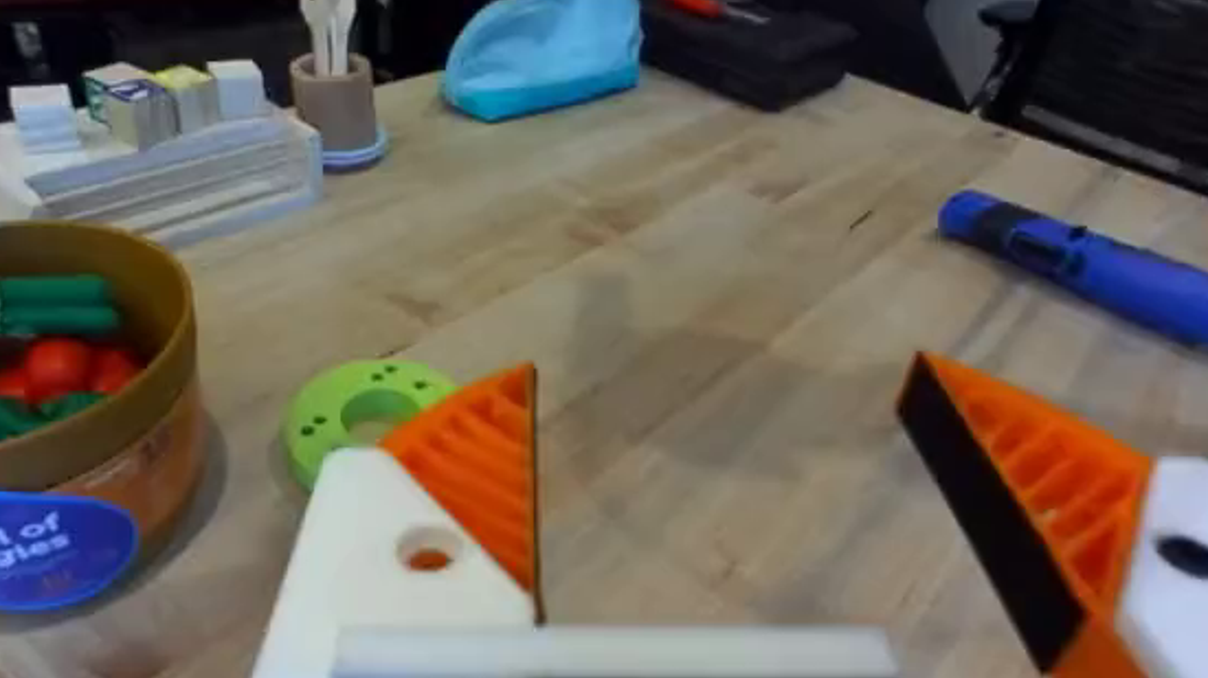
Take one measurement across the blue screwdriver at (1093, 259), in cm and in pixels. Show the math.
Actual size ≈ 4.3 cm
Edges: (1080, 294), (1104, 235)
Size in pixels = √((1104 - 1080)² + (294 - 235)²) = 64 px
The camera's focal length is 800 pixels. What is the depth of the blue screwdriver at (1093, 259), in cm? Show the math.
Distance = focal length × actual size / size in pixels = 800 × 4.3 / 64 = 53.8 cm
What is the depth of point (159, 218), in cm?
49.5
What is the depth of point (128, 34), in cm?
268.8
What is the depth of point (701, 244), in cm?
57.4
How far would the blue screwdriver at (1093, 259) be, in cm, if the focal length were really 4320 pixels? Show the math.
Distance = focal length × actual size / size in pixels = 4320 × 4.3 / 64 = 290.2 cm
